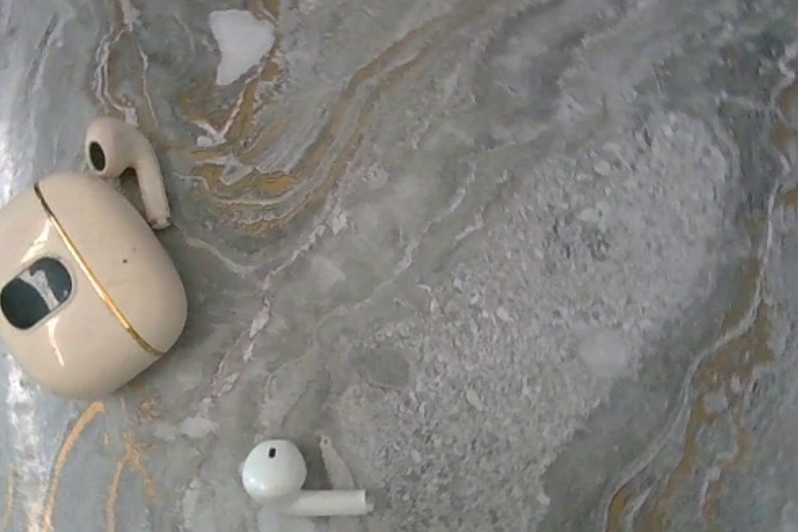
How wide must the gripper open to fit around the shut peach case? (Unit: millimetres) Just the number.
Answer:
43
How far is the marble worktop seen at (576, 186) to the white earbud seen at (294, 483)? (Unit: millimetres) Just the number.
Answer:
105
